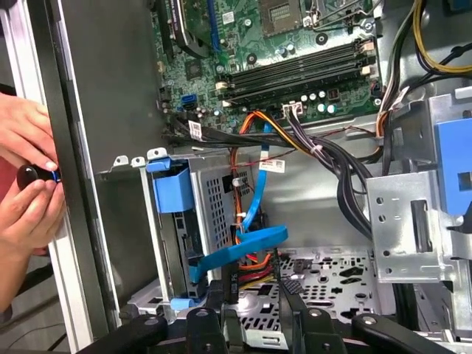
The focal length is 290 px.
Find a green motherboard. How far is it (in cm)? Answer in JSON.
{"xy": [266, 54], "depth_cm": 31.7}
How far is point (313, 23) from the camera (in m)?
0.293
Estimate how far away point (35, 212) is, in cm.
41.7
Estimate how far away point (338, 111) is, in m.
0.296
